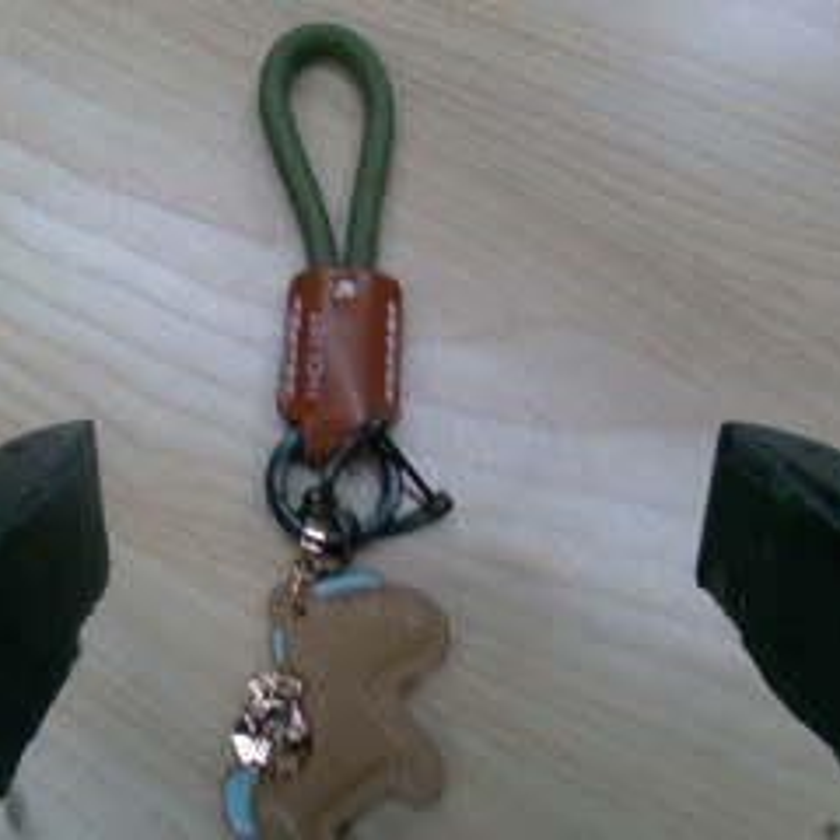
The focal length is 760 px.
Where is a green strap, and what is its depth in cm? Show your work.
Position in the image: (320, 43)
Opposite edges: (271, 147), (390, 147)
Span in pixels = 390 - 271 = 119 px
Real span ≈ 2.7 cm
Depth = focal length · real span / span in pixels = 760 · 2.7 / 119 = 17.2 cm
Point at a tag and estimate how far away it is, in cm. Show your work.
Position in the image: (344, 302)
Opposite edges: (339, 271), (339, 446)
Span in pixels = 446 - 271 = 175 px
Real span ≈ 3.7 cm
Depth = focal length · real span / span in pixels = 760 · 3.7 / 175 = 16.1 cm
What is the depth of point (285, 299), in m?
0.171
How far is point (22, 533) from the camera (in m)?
0.073
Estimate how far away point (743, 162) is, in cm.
17.5
